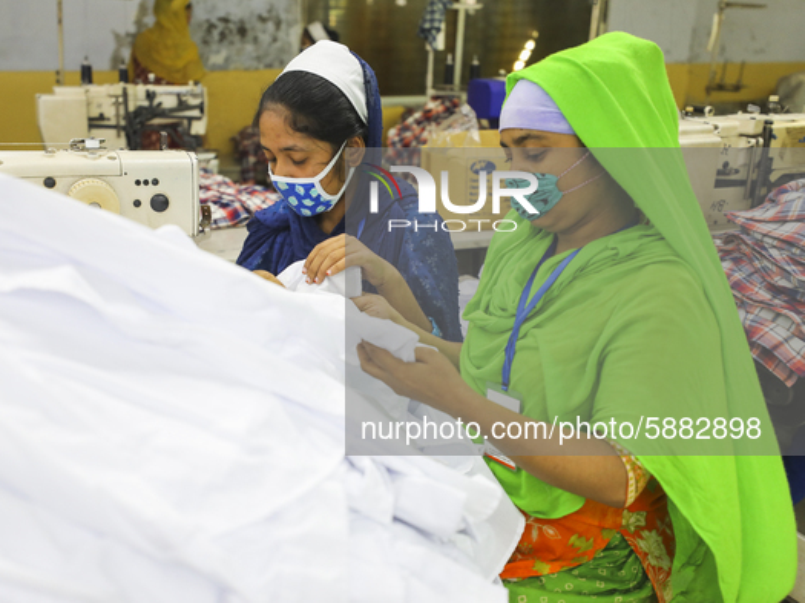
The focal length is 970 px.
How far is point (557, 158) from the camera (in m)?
1.261
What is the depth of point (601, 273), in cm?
124.5
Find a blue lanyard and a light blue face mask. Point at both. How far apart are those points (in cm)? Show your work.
Blue lanyard: pixel (534, 301), depth: about 130.8 cm
Light blue face mask: pixel (545, 192), depth: about 128.3 cm
Difference in the image plane: about 14.5 cm
Depth difference = 130.8 - 128.3 = 2.5 cm
Straight-line distance = sqrt(difference in the image plane^2 + depth difference^2) = sqrt(14.5^2 + 2.5^2) = 14.7 cm
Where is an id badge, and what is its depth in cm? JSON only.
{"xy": [506, 404], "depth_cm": 130.9}
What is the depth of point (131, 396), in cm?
103.9
